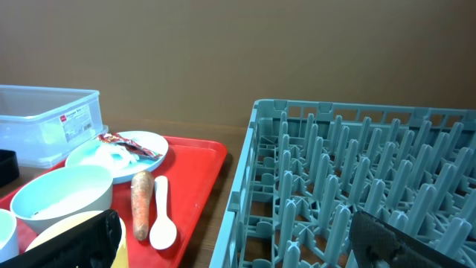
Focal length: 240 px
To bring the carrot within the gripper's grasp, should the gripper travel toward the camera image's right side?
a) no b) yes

a

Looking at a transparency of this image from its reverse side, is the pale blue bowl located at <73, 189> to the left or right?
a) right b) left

a

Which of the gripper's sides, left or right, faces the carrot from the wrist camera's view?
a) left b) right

a

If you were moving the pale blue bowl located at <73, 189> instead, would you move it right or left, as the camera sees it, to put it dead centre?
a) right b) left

a

